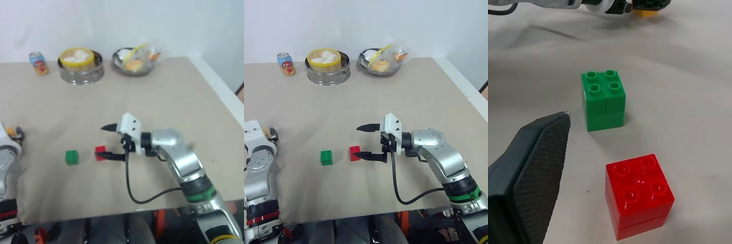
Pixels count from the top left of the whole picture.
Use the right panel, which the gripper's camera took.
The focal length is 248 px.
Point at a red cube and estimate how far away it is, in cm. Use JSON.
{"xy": [639, 194], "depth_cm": 13.9}
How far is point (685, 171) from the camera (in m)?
0.19
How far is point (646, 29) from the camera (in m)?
0.35
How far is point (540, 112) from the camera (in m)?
0.22
